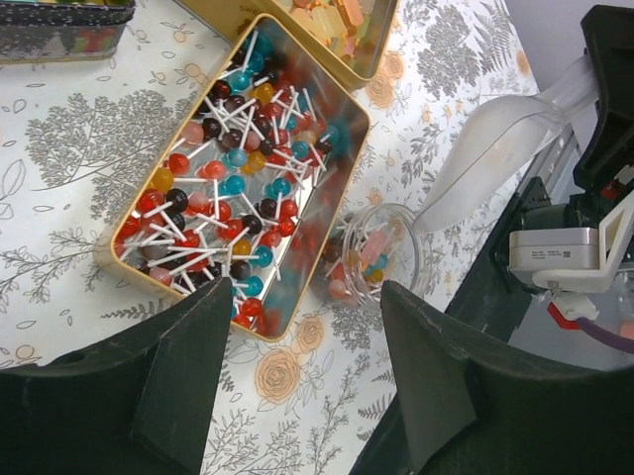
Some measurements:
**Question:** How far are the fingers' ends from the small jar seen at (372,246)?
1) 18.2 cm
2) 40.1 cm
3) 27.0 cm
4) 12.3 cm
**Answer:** 1

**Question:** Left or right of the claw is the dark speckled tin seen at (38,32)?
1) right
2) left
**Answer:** 2

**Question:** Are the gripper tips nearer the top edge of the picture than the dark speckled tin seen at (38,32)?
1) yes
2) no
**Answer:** 2

